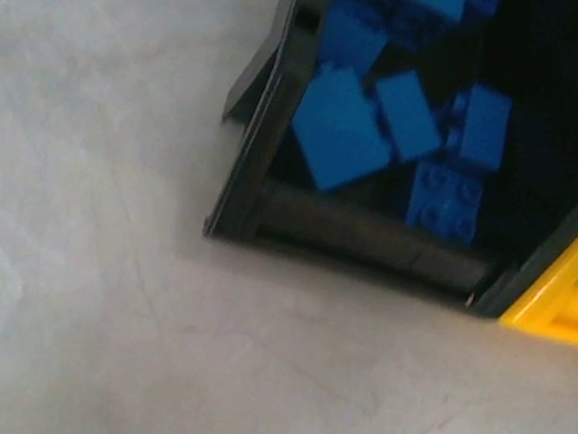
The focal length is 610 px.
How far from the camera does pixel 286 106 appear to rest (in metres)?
0.172

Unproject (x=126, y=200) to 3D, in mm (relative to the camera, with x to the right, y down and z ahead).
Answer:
(-60, -6, 222)

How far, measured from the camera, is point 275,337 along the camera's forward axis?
23.2 cm

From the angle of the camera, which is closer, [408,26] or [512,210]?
[512,210]

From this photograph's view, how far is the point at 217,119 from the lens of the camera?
24.0 centimetres

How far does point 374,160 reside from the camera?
220mm

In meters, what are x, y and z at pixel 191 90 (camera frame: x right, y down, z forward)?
(-0.038, -0.049, 0.239)

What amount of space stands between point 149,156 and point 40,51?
2.10 inches

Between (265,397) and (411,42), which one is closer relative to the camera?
(265,397)

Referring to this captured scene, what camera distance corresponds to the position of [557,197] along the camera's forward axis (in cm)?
20.9

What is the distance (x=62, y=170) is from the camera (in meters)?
0.216

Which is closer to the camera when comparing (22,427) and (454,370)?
(22,427)

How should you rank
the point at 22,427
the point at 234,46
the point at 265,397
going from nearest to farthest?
the point at 22,427 < the point at 265,397 < the point at 234,46

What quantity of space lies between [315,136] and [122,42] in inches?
3.31

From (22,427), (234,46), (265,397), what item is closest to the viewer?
(22,427)

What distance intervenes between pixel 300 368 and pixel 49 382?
0.092 metres

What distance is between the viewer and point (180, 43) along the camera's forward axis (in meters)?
0.241

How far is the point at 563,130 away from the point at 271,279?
12.0 centimetres

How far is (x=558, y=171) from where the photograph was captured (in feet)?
0.699

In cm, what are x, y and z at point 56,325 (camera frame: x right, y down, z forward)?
(-8.1, 3.8, 20.5)

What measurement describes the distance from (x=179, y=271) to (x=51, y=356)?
5.3 cm

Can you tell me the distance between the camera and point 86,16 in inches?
9.06
